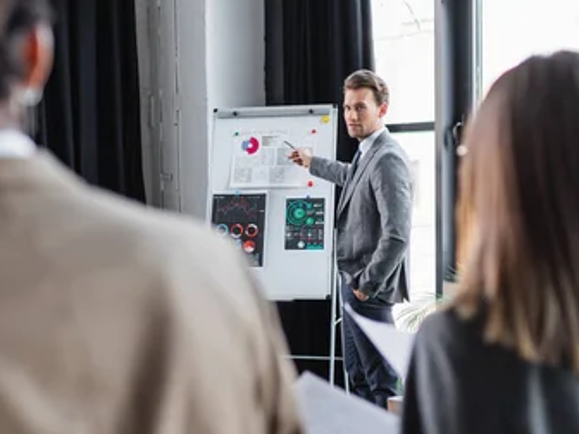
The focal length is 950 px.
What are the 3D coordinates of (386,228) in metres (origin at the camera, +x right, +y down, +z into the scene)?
(0.38, 0.04, 3.72)

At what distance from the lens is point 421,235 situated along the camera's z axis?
4528mm

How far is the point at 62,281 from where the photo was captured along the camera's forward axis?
639mm

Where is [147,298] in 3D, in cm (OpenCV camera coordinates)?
(-10, 6, 66)

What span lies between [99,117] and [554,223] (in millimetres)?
4160

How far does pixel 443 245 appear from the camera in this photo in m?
4.38

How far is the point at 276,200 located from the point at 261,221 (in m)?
0.12

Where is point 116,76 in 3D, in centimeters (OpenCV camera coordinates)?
(-89, -72, 487)

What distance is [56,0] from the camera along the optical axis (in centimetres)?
469

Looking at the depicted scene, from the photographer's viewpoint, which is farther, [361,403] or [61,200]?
[361,403]

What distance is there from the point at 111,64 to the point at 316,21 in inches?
42.5

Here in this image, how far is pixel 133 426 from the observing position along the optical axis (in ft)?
2.14

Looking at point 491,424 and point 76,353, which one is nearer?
point 76,353

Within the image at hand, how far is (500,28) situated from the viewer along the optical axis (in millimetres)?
4227

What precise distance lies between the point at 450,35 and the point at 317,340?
160cm

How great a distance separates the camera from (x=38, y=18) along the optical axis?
27.2 inches

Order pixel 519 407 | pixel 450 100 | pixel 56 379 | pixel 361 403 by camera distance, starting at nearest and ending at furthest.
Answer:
pixel 56 379
pixel 519 407
pixel 361 403
pixel 450 100

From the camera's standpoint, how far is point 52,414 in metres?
0.62

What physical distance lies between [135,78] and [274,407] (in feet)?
14.4

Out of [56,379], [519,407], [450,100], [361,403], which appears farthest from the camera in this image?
[450,100]

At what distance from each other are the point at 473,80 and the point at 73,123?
198 cm

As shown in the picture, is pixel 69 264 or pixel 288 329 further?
pixel 288 329

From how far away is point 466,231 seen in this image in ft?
3.47
